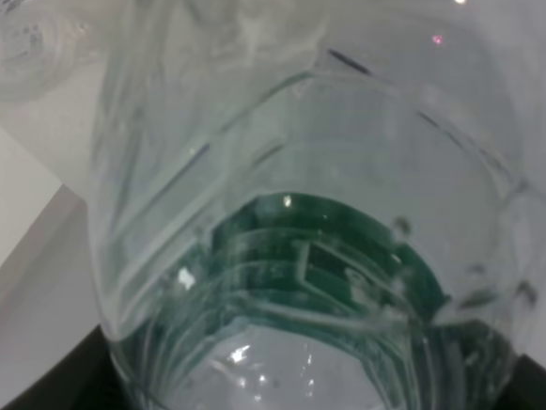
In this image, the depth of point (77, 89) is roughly 25.8 centimetres.
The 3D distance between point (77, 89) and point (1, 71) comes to 4.6 centimetres.
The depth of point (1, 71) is 21.3 centimetres.
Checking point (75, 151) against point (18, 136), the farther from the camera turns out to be point (75, 151).
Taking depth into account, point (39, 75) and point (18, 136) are 3.0 centimetres apart.
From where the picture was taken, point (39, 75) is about 23.2 centimetres away.
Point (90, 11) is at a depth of 23.2 centimetres.
